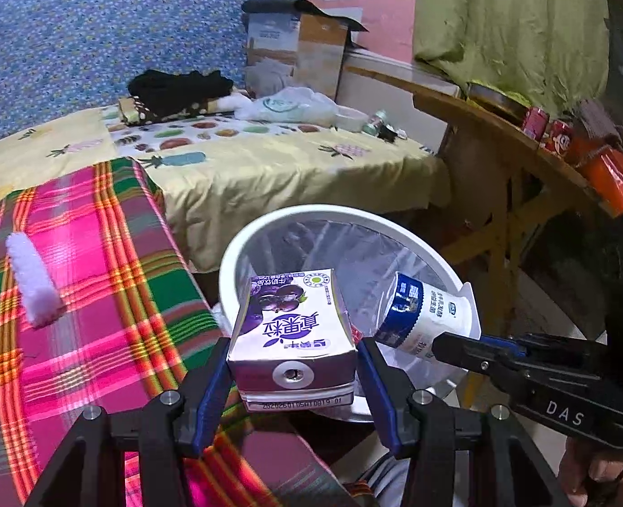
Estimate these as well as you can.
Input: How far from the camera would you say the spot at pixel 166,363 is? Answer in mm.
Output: About 149 mm from the camera.
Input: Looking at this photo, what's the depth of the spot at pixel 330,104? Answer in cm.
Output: I'd say 96.9 cm.
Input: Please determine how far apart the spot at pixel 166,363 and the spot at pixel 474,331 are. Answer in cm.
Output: That's roughly 20.0 cm.
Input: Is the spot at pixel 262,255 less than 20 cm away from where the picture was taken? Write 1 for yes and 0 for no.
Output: 0
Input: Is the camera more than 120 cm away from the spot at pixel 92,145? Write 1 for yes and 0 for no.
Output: 0
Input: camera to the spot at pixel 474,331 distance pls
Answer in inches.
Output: It's about 6.1 in away.
